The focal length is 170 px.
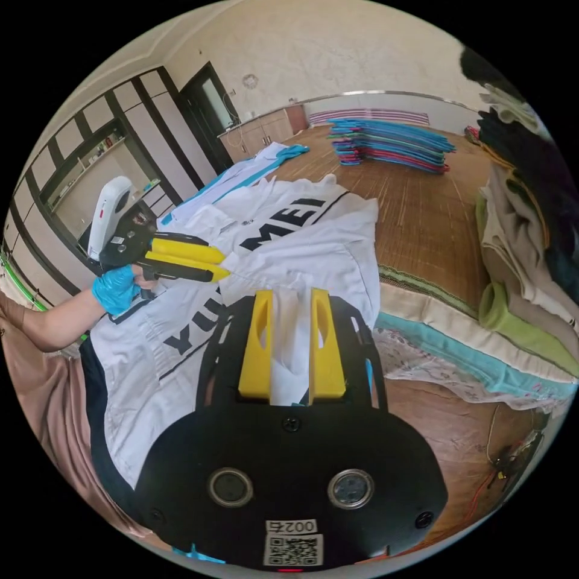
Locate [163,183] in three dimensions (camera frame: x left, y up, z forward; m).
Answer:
(2.023, 1.724, 1.880)

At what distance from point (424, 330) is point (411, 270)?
0.255ft

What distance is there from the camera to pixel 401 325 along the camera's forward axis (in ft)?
0.57

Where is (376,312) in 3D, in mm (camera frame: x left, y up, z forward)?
(-94, -22, 174)

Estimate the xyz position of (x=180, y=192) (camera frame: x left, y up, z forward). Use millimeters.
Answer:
(1884, 1677, 2198)

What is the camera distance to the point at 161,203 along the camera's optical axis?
2009 mm

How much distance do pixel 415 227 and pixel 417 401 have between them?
646 millimetres

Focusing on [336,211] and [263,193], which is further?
[263,193]

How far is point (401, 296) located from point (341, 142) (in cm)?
47.0

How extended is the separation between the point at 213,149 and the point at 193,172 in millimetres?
530

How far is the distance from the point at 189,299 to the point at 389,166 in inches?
24.09

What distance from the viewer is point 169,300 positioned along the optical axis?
283 mm

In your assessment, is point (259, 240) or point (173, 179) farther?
point (173, 179)

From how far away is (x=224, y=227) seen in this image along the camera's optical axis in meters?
0.34

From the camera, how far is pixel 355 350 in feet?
0.24

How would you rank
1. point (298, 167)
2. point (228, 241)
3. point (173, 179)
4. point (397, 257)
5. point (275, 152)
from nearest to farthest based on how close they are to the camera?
1. point (397, 257)
2. point (228, 241)
3. point (298, 167)
4. point (275, 152)
5. point (173, 179)

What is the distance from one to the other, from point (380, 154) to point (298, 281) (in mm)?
523

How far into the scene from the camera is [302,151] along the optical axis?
618 millimetres

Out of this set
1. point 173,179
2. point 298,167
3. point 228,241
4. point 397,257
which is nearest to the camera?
point 397,257

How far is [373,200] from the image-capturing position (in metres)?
0.25

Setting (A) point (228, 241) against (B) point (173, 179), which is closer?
(A) point (228, 241)

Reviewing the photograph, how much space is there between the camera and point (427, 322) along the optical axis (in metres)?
0.15

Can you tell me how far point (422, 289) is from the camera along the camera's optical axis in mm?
168
